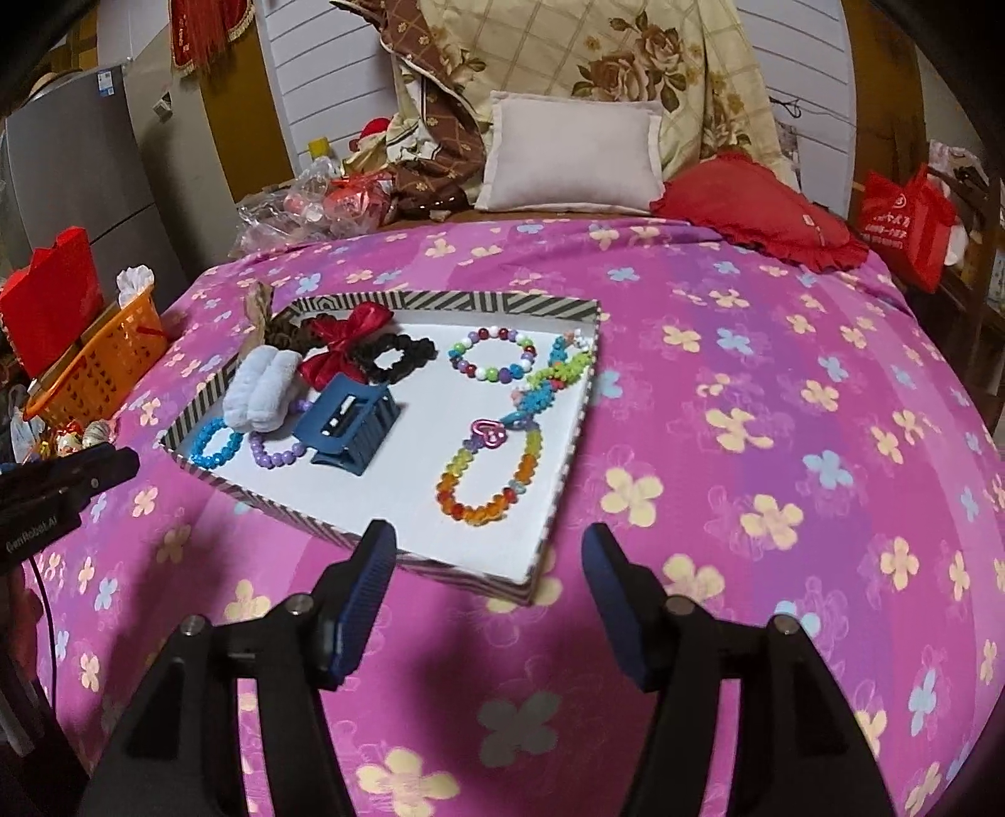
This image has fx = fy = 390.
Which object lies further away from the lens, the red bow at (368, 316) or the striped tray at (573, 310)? the red bow
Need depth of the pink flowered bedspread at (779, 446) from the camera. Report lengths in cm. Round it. ~21 cm
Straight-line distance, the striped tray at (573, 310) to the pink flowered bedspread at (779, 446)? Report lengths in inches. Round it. ~8 in
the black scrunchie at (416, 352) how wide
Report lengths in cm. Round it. ~6 cm
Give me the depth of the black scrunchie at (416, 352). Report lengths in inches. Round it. ~12 in
